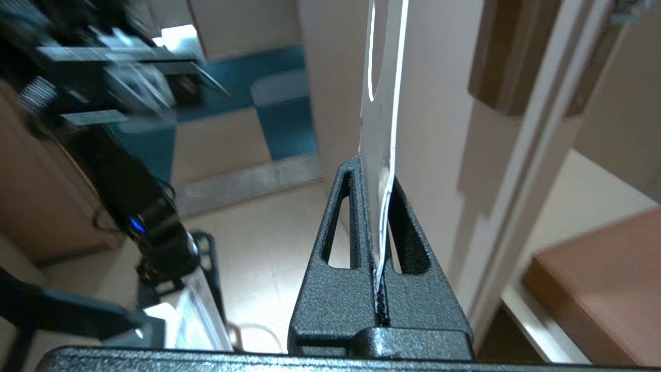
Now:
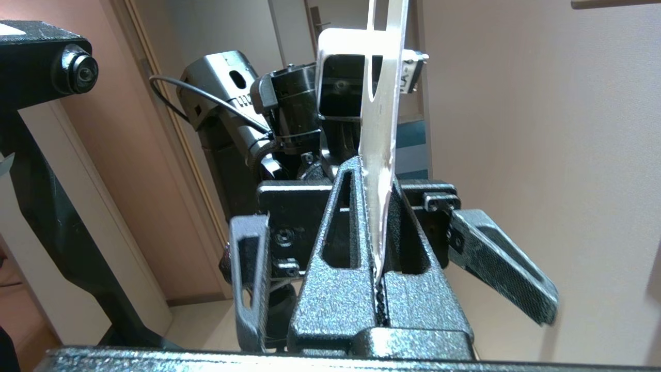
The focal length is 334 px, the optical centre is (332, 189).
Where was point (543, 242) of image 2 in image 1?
[395, 162]
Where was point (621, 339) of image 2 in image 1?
[440, 227]
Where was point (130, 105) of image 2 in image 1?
out of view
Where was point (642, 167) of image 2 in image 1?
[449, 100]
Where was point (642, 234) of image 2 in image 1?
[450, 151]
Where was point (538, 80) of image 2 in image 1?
[385, 22]
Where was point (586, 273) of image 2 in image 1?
[421, 183]
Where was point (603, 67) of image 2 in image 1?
[425, 16]
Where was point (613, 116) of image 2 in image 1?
[432, 59]
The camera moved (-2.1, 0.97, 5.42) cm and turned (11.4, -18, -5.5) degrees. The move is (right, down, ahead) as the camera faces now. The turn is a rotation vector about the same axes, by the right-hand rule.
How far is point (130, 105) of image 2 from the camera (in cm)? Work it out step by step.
Match in image 1: out of view, so can't triangulate
Estimated depth ≈ 139.5 cm
